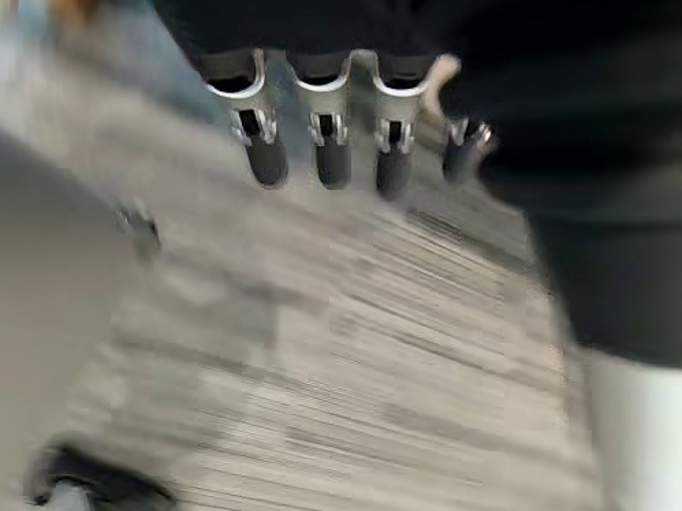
- Camera-to-surface at <395, 327> range?
1) 31.1 cm
2) 65.7 cm
- 2
- Tell me if the surface at <638, 499> is farther away than the surface at <99, 407>.
1) No
2) Yes
- 1
- Tell me the distance between the surface at <395, 327> and the surface at <151, 77>.
1) 49.5 cm
2) 23.6 cm
3) 103.6 cm
- 1
- Compute the depth of the surface at <151, 77> in camera coordinates.
1) 53.2 cm
2) 112.2 cm
- 1
- Report the depth value at the surface at <559, 288>.
1) 20.3 cm
2) 7.2 cm
3) 12.1 cm
- 2
- Tell me the distance from the viewpoint to the surface at <204, 474>.
1) 56.0 cm
2) 117.4 cm
- 1
- Under 200 cm from the camera, the surface at <394, 347>?
1) No
2) Yes
- 2
- Report the point-to-point distance between the surface at <559, 288> and the surface at <99, 407>.
1) 59.4 cm
2) 31.1 cm
- 1
